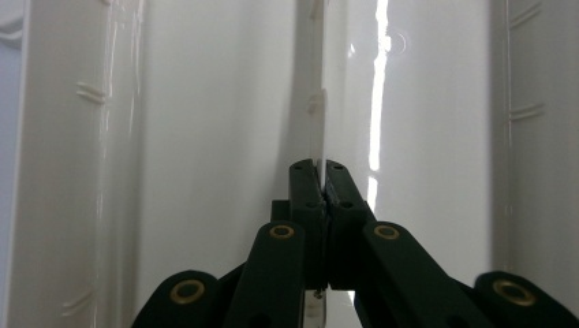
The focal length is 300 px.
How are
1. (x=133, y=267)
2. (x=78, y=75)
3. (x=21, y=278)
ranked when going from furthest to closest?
(x=133, y=267) > (x=78, y=75) > (x=21, y=278)

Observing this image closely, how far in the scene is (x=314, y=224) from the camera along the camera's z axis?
8.1 centimetres

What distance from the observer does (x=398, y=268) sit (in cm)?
6.1

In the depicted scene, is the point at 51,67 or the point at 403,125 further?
the point at 403,125

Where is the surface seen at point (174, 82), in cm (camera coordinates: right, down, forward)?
(-6.6, -4.7, 17.0)

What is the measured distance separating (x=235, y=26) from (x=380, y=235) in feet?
0.495

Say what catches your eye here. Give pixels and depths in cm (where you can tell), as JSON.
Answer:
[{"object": "thin upright rib", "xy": [314, 103]}, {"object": "glossy tray floor", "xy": [205, 137], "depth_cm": 17.0}]

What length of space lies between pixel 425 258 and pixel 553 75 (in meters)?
0.168

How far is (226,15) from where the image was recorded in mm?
174

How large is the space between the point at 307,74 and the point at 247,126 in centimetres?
4.7

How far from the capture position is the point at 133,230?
0.539 feet

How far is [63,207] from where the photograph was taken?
0.387 ft

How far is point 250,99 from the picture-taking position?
6.81 inches

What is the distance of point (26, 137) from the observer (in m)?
0.093

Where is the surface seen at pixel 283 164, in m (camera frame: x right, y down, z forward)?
(-0.004, 0.000, 0.173)

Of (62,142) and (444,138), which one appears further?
(444,138)

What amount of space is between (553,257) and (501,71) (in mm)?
113

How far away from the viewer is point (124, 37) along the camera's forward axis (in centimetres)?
16.6
